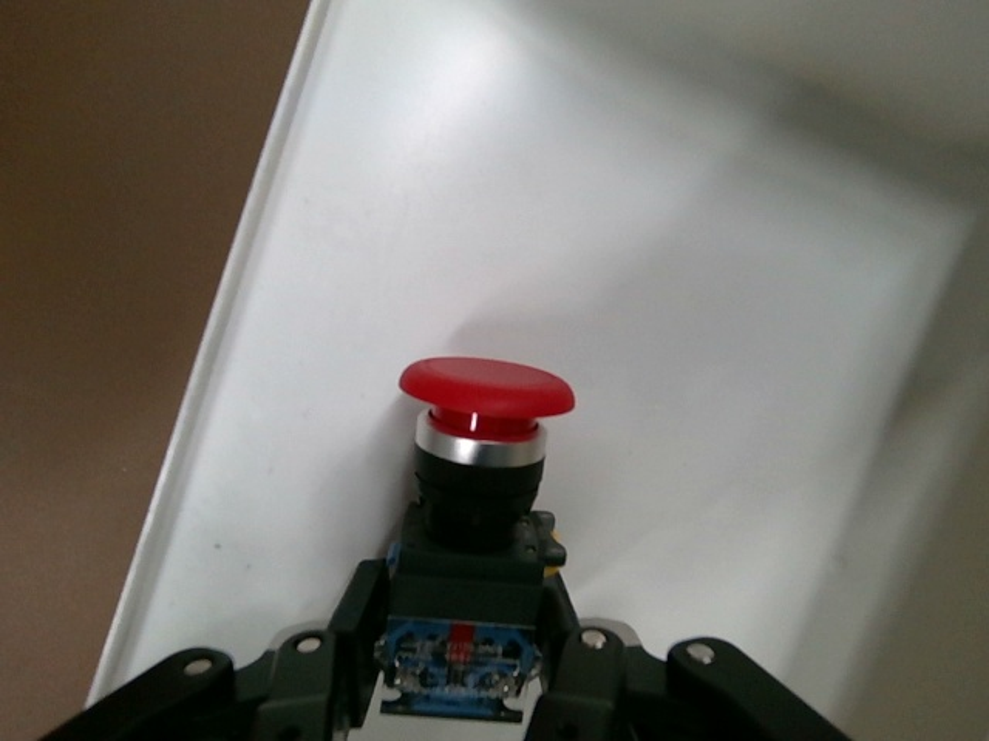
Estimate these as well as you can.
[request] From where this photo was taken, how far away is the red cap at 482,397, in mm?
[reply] 117 millimetres
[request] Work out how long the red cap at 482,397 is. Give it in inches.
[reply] 1.4 inches
